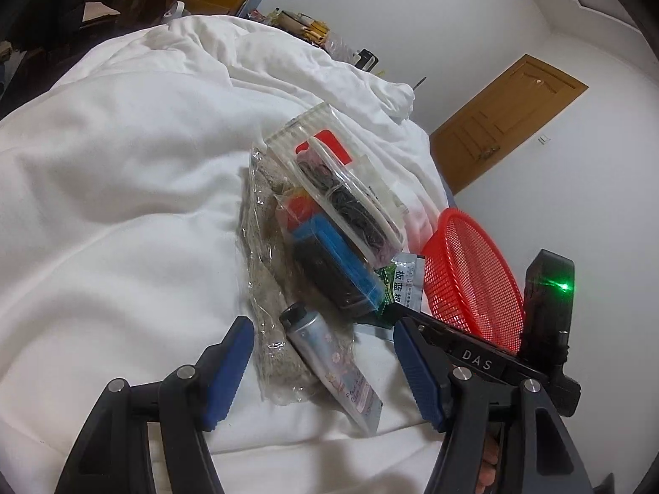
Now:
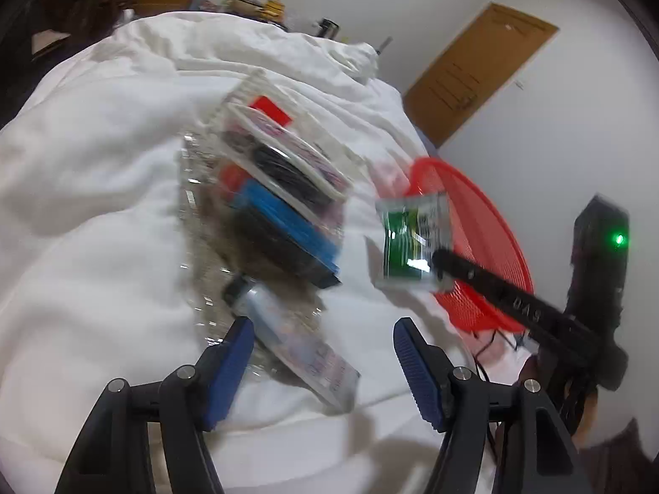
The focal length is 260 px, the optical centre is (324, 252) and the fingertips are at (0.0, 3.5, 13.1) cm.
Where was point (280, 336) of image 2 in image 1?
[329, 364]
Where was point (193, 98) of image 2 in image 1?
[261, 116]
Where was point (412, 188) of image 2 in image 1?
[435, 237]
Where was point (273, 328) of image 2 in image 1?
[324, 356]
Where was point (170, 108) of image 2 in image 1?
[242, 122]
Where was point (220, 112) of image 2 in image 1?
[283, 137]
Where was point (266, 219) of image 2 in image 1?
[328, 253]
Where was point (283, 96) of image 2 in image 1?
[346, 134]
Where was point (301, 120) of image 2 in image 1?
[359, 162]
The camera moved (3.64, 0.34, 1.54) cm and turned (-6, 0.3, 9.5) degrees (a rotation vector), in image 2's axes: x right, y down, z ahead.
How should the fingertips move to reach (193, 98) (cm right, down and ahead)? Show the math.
Same point in image 1: (261, 116)
Lens distortion: too large to triangulate
Depth: about 18.4 cm
Right of the camera: about -11.9 cm
Down from the camera: about -14.1 cm
Offset = (right, down, depth) - fingertips = (-11.9, -14.1, 18.4) - (0.0, 3.5, 13.1) = (-11.9, -17.6, 5.3) cm
Between the fingers? no
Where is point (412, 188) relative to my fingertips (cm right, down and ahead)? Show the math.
Same point in image 1: (435, 237)
Lens distortion: too large to triangulate
Depth: about 31.4 cm
Right of the camera: about 11.3 cm
Down from the camera: about -8.3 cm
Offset = (right, down, depth) - fingertips = (11.3, -8.3, 31.4) - (0.0, 3.5, 13.1) = (11.3, -11.8, 18.3) cm
Between the fingers? no
